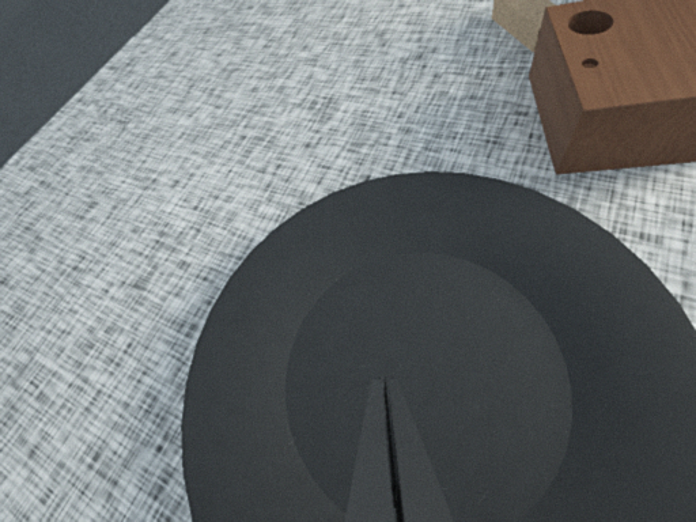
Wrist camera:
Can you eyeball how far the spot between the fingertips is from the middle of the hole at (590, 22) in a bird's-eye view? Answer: 0.236 m
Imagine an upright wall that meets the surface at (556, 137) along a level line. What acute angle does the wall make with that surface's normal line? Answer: 90°
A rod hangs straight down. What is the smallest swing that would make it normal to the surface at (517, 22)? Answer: 90°
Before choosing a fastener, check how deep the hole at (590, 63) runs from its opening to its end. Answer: 0.003 m
